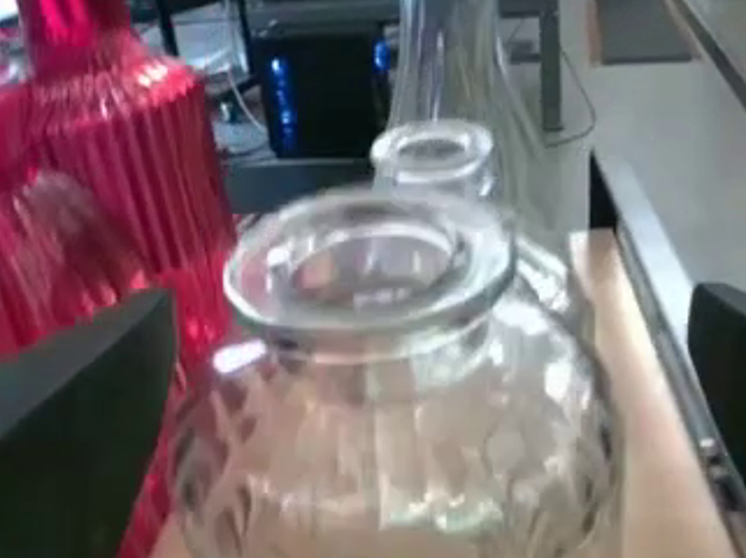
| the ribbed red vase seen at (5, 263) left-right relation to gripper | left |
| forward reach from the jaw tips to the ribbed red vase seen at (5, 263) (centimeters) | 3.3 |
